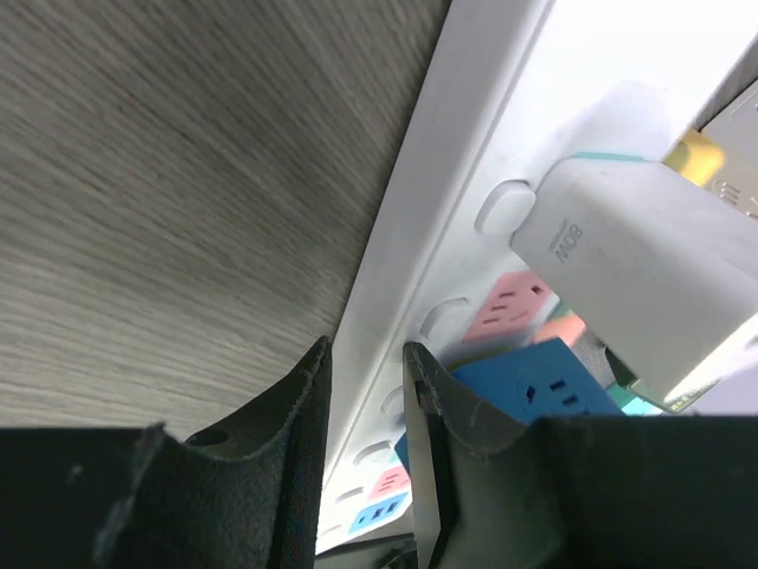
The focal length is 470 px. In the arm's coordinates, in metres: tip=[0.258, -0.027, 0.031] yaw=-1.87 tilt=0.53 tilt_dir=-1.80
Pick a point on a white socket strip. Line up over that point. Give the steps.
White socket strip: at (535, 83)
Going straight down, the gripper lands at: (364, 337)
Gap right in the image ≈ 0.038 m
Gap up in the image ≈ 0.079 m
Image right, in the arm's axes = (cos(yaw), sin(yaw)) = (cos(-1.87), sin(-1.87)) = (-0.295, -0.956)
Image up, in the arm's axes = (-sin(yaw), cos(yaw)) = (0.956, -0.295)
Move = gap right · image right + gap up · image up = 0.038 · (-0.295, -0.956) + 0.079 · (0.956, -0.295) = (0.064, -0.060) m
Goal = tip + move = (0.258, -0.027) + (0.064, -0.060) = (0.322, -0.087) m
Distance to move = √(0.064² + (-0.060)²) = 0.088 m
Lined up before moving (within 0.02 m)? 0.088 ≥ 0.02, so no
